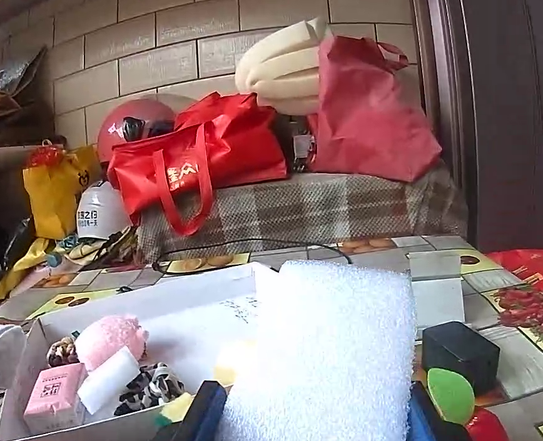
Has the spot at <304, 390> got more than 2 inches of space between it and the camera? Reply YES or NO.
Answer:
YES
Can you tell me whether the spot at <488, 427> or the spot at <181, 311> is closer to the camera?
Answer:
the spot at <488, 427>
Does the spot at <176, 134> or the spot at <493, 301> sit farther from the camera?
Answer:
the spot at <176, 134>
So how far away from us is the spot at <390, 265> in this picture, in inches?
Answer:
20.5 inches
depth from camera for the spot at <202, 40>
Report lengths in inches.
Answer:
40.8 inches
